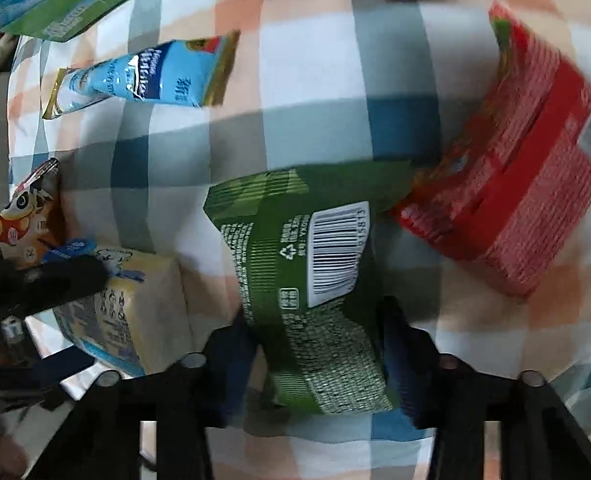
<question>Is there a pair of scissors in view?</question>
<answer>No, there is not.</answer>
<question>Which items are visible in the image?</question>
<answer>Several colourful packets, a checked cloth and black gripper fingers.</answer>
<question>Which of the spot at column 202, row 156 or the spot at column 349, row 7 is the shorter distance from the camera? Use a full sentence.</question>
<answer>Checking the spot at column 202, row 156 against the spot at column 349, row 7, the one with less depth is the spot at column 349, row 7.</answer>
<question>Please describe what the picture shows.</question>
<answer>The picture shows black gripper fingers positioned around a green packet with a barcode, with other colourful packets lying nearby on a checked cloth.</answer>
